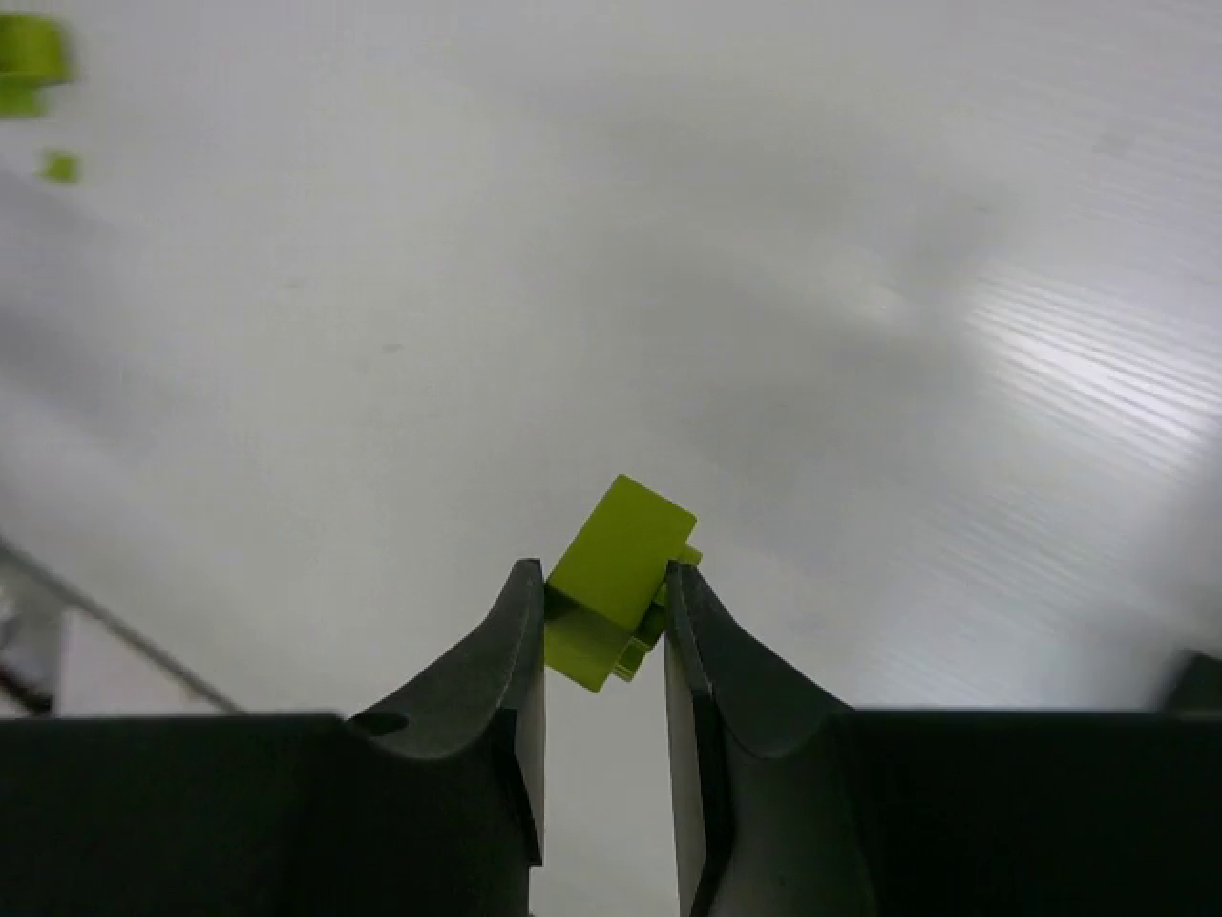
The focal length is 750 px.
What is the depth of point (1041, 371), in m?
0.289
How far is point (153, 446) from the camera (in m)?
0.477
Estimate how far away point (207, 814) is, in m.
0.031
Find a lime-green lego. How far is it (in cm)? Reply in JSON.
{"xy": [608, 581], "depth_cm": 13.5}
